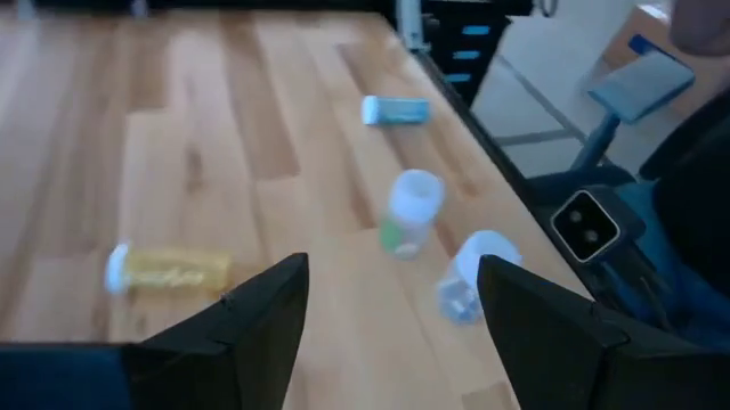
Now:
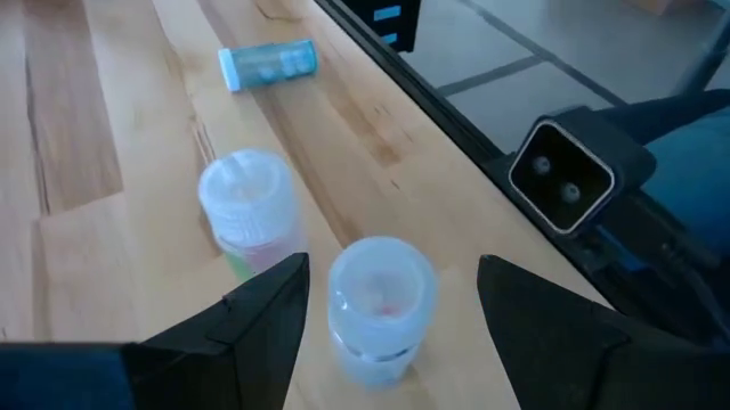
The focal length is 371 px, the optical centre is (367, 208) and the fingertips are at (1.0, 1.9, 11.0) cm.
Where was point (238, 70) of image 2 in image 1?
[377, 112]
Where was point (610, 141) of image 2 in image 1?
[620, 210]
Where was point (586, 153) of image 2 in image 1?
[605, 213]
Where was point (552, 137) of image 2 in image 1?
[585, 200]
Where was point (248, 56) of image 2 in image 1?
[384, 104]
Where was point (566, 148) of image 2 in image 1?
[593, 208]
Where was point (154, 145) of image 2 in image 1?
[318, 149]
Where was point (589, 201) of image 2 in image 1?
[601, 243]
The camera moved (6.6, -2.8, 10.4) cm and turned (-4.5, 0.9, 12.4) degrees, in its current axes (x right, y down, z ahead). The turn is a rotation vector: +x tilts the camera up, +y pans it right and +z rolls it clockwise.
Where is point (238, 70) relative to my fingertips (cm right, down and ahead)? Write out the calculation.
In image 1: (377, 112)
Lens distortion: small
Corrected for the turn = (377, 112) rotated by (4.5, -0.9, -12.4) degrees = (347, 81)
Shift in x = 347 - 238 = 109 px
Pixels from centre = 347 - 367 = -20 px
Depth = (focal length * move right - pixels from centre * move ahead) / shift = (371 * 6.6 - (-20) * 10.4) / 109 = (2448.6 - (-208)) / 109 = 2656.6 / 109 = 24.4 cm
Right of the camera = (x - centre x) * depth / focal length = (238 - 367) * 24.4 / 371 = -8.5 cm
Down from the camera = (y - centre y) * depth / focal length = (70 - 208) * 24.4 / 371 = -9.1 cm
Offset = (right, down, depth) - fingertips = (-8.5, -9.1, 24.4) - (1.0, 1.9, 11.0) = (-9.5, -11.0, 13.4) cm
Between the fingers? no
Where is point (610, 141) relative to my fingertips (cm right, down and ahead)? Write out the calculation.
In image 1: (620, 210)
Lens distortion: small
Corrected for the turn = (620, 210) rotated by (4.5, -0.9, -12.4) degrees = (605, 127)
Shift in y = 127 - 141 = -14 px
Pixels from centre = 127 - 208 = -81 px
Depth = (focal length * move down - pixels from centre * move ahead) / shift = (371 * (-2.8) - (-81) * 10.4) / (-14) = (-1038.8 - (-842.4)) / (-14) = -196.4 / (-14) = 14.0 cm
Right of the camera: about 9.3 cm
Down from the camera: about -2.6 cm
Offset = (right, down, depth) - fingertips = (9.3, -2.6, 14.0) - (1.0, 1.9, 11.0) = (8.3, -4.5, 3.0) cm
Between the fingers? no
